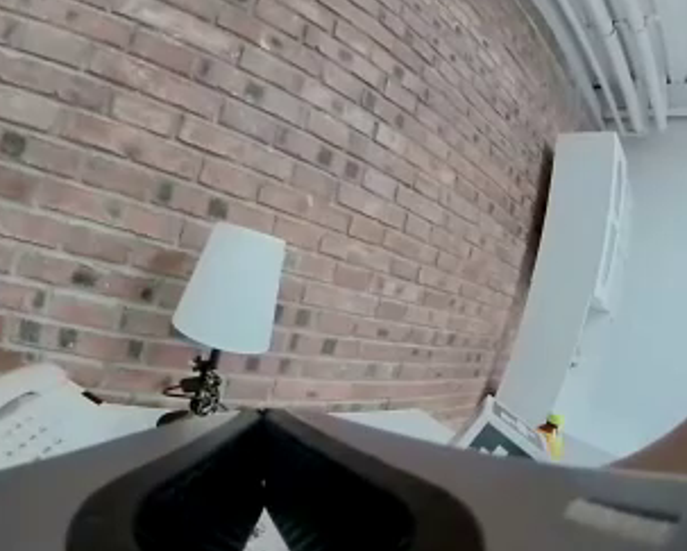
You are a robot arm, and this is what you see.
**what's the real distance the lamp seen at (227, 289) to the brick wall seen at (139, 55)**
42.5cm

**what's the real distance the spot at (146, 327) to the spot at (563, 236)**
153.9cm

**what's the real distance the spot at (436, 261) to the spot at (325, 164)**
50.5cm

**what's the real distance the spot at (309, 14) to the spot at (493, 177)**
86.2cm

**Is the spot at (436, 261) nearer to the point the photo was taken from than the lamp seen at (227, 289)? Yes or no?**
No

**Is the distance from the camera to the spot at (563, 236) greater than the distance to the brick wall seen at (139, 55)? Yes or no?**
Yes

